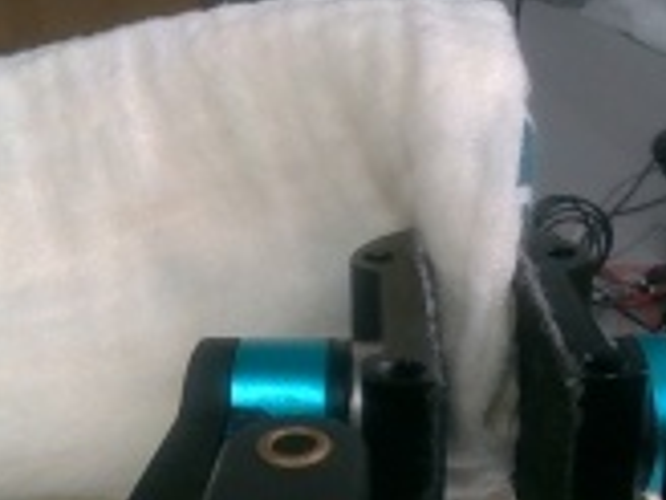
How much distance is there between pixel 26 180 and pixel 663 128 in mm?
1899

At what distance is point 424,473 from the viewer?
0.255 feet

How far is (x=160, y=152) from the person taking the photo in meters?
0.153

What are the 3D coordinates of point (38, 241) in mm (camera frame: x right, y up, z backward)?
(-50, 1, -154)

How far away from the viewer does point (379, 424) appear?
77 millimetres

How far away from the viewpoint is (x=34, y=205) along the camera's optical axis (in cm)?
15.6

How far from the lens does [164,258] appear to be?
152 mm

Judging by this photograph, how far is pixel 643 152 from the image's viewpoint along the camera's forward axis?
1.794 meters

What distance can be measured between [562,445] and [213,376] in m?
0.033

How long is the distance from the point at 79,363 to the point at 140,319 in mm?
12

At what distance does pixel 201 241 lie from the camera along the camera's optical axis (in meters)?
0.151

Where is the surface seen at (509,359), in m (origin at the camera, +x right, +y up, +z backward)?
(0.020, -0.012, -0.098)

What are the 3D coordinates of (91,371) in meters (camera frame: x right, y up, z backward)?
(-0.040, -0.020, -0.147)

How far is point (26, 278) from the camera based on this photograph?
152 millimetres

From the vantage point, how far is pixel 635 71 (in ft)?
6.725

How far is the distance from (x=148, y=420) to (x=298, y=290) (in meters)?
0.032

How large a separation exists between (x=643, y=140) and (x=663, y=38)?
479 millimetres
